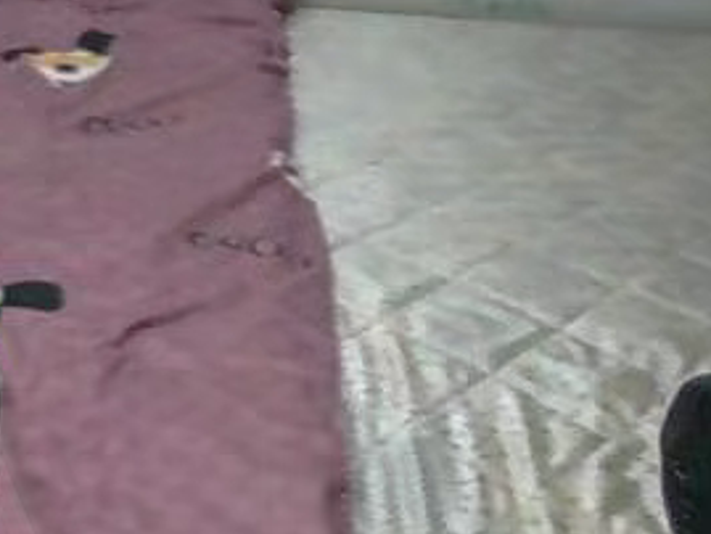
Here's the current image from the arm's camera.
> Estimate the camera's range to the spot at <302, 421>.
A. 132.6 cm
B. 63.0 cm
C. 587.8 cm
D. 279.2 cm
B
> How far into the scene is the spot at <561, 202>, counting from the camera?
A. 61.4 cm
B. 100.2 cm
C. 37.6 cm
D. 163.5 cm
B
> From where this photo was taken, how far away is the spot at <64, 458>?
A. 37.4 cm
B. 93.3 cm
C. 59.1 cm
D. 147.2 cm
C
